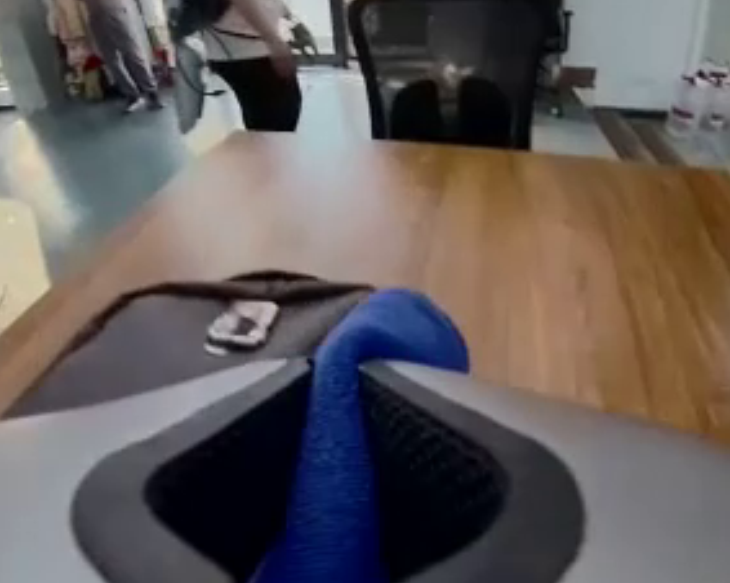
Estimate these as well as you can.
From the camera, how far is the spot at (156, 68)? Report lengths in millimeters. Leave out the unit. 3461
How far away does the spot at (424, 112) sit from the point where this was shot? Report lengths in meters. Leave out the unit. 0.948
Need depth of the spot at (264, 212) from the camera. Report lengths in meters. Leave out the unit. 0.558
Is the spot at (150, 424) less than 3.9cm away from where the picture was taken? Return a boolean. False
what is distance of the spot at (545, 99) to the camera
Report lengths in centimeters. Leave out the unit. 277.3
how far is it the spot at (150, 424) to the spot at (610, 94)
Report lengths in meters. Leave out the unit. 3.897
